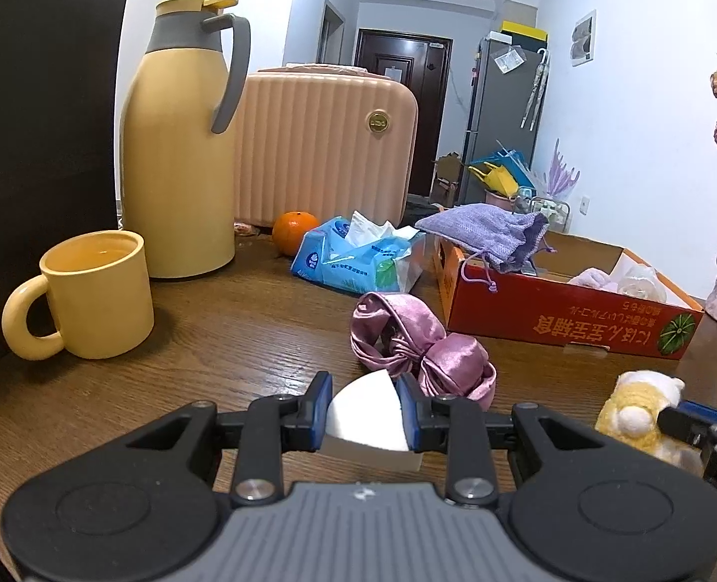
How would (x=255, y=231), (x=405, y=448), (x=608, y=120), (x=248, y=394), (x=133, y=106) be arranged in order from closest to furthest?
(x=405, y=448)
(x=248, y=394)
(x=133, y=106)
(x=255, y=231)
(x=608, y=120)

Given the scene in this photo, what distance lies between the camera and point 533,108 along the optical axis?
2518 millimetres

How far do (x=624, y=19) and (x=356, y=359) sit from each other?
2038mm

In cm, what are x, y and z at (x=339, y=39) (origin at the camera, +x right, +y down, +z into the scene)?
(-22.6, -274.8, 341.1)

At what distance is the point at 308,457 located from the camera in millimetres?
204

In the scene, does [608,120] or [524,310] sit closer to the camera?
[524,310]

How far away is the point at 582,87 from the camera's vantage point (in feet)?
5.588

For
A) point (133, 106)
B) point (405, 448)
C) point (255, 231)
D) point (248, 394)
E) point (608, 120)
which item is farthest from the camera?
point (608, 120)

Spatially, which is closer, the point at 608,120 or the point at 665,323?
the point at 665,323

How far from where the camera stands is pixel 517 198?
214.9 centimetres

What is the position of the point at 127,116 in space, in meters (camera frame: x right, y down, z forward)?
(-0.239, -0.179, 0.301)

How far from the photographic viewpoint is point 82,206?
0.936 feet

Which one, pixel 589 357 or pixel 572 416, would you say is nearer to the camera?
pixel 572 416

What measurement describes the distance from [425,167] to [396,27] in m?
1.904

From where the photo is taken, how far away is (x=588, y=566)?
3.5cm

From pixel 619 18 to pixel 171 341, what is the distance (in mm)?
2192

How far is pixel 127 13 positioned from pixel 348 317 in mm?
3746

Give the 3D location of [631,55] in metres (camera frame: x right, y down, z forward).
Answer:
(1.239, -1.076, 1.098)

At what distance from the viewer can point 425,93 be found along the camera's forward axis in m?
4.142

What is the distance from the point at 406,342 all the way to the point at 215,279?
239 millimetres

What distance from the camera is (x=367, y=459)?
0.132m

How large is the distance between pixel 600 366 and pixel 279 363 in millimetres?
308

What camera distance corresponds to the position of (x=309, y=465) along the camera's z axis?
7.82 inches
